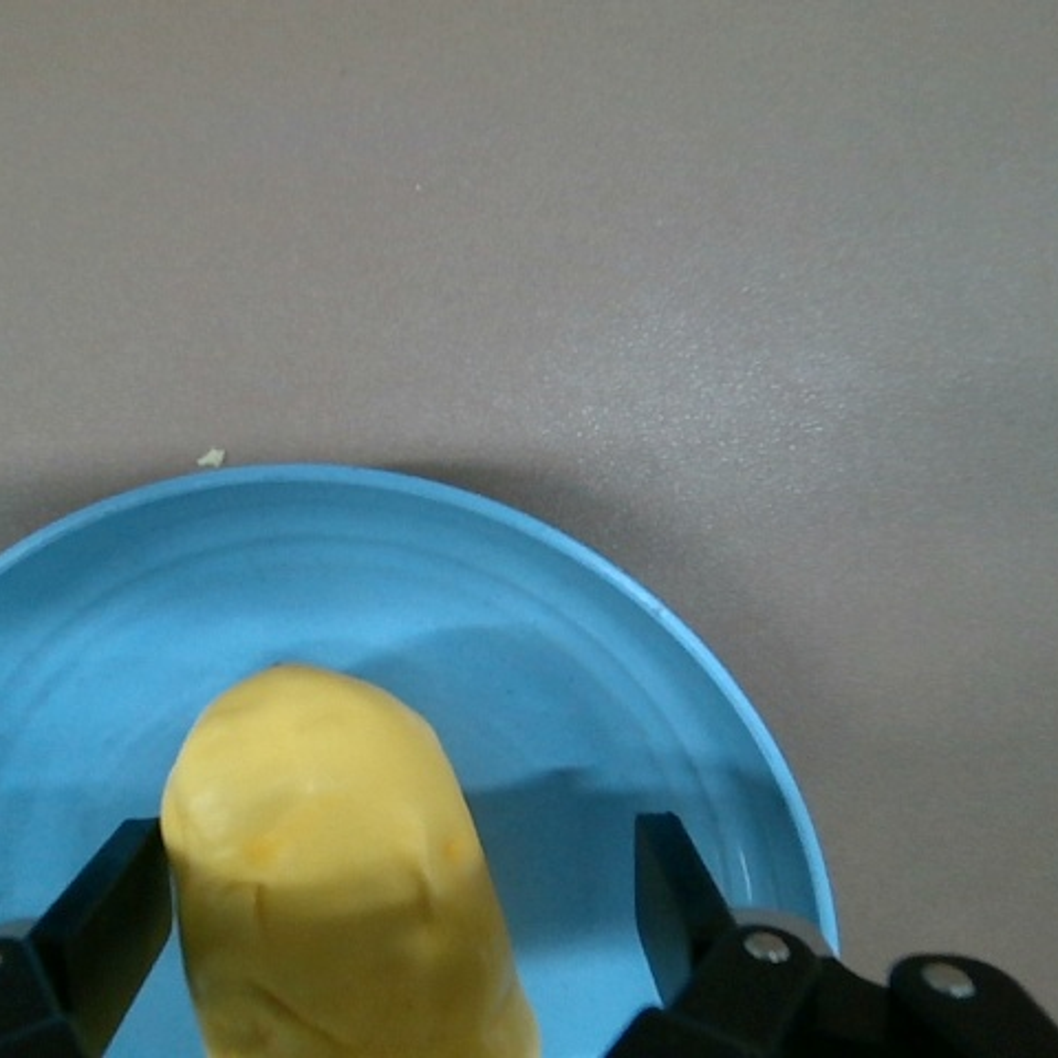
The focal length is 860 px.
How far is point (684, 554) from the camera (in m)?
0.175
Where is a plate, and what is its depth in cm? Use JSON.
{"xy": [29, 715], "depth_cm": 17.2}
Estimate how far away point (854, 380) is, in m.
0.171
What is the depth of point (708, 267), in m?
0.171
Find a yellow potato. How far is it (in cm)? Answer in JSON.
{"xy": [344, 935], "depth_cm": 13.2}
